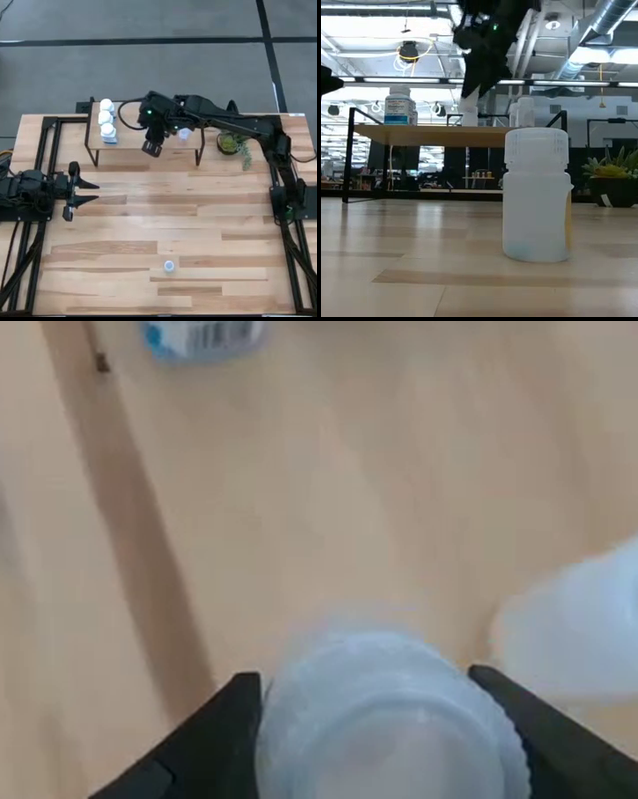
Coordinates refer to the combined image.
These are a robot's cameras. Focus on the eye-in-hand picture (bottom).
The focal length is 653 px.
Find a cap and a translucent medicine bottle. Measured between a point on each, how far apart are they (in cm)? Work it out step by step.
Cap: pixel (276, 752), depth ≈ 8.0 cm
Translucent medicine bottle: pixel (391, 767), depth ≈ 7.9 cm
Difference in the image plane ≈ 1.4 cm
Depth difference = 8.0 − 7.9 = 0.1 cm
Distance = √(difference in the image plane² + depth difference²) = √(1.4² + 0.1²) = 1.4 cm
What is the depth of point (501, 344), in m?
0.21
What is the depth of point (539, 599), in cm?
15.7
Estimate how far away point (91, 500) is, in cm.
34.0
